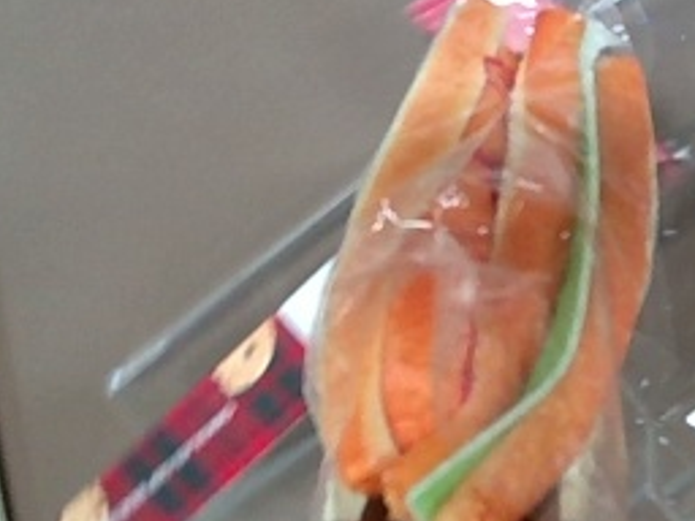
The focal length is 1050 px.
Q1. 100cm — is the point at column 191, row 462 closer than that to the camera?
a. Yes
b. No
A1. a. Yes

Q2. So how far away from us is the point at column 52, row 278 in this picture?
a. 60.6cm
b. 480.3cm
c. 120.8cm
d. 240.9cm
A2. a. 60.6cm

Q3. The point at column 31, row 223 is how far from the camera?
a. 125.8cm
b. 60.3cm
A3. b. 60.3cm

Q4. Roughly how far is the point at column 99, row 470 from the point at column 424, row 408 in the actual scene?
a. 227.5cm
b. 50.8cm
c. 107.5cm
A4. b. 50.8cm

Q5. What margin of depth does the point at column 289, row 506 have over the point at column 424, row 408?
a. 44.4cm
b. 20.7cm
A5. a. 44.4cm

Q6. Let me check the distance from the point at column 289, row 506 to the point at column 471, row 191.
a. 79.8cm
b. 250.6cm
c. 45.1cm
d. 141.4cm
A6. c. 45.1cm

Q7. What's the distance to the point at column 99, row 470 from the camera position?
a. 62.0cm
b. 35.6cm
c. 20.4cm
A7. a. 62.0cm

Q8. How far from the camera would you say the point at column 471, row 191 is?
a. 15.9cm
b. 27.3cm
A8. a. 15.9cm

